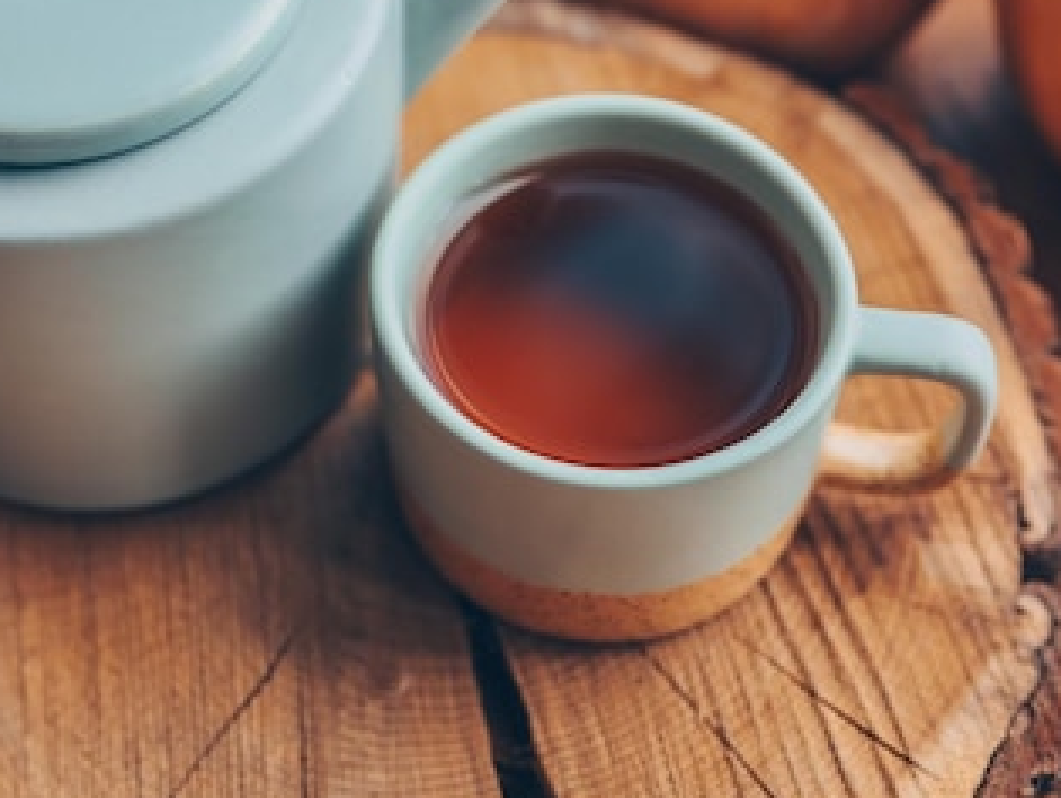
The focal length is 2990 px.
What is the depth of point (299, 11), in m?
0.522
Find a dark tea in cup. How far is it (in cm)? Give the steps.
Pixel: (616, 312)
Endpoints: (424, 295), (819, 329)
Size in pixels = sqrt((819 - 424)^2 + (329 - 295)^2) = 396 px
Actual size: about 7.2 cm
Depth = focal length * actual size / size in pixels = 2990 * 7.2 / 396 = 54.4 cm
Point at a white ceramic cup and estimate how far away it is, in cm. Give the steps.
Pixel: (660, 508)
Endpoints: (383, 393), (991, 414)
Size in pixels = sqrt((991 - 383)^2 + (414 - 393)^2) = 608 px
Actual size: about 10.8 cm
Depth = focal length * actual size / size in pixels = 2990 * 10.8 / 608 = 53.1 cm
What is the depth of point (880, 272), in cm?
60.0
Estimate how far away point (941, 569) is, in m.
0.560
